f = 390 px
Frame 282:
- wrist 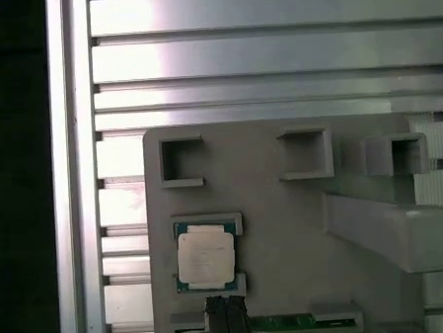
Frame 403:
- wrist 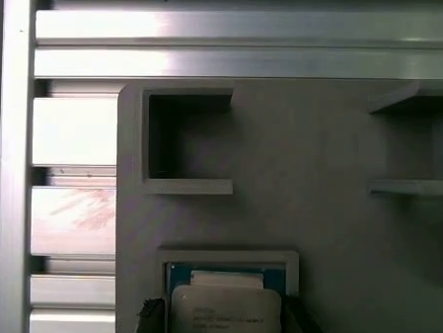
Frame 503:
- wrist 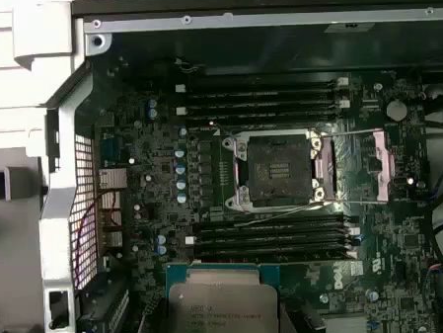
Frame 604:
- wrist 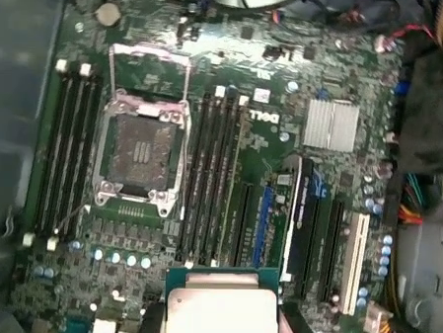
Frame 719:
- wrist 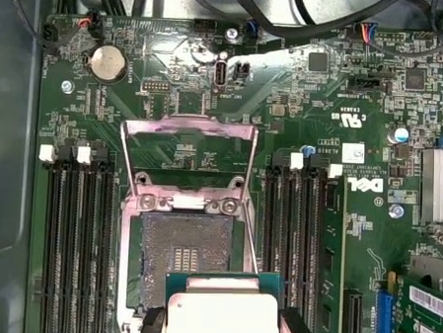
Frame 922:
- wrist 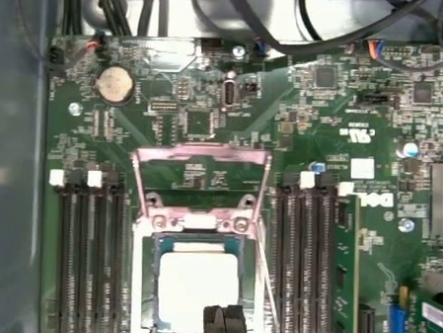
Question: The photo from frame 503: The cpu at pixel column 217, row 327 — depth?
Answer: 5.8 in

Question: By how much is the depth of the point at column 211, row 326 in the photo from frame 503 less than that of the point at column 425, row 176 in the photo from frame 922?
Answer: 3.6 in

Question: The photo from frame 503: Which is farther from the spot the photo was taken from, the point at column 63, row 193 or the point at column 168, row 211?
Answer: the point at column 168, row 211

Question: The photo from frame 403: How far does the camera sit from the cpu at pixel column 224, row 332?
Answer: 5.9 in

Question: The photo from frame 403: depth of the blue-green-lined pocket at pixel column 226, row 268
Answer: 6.1 in

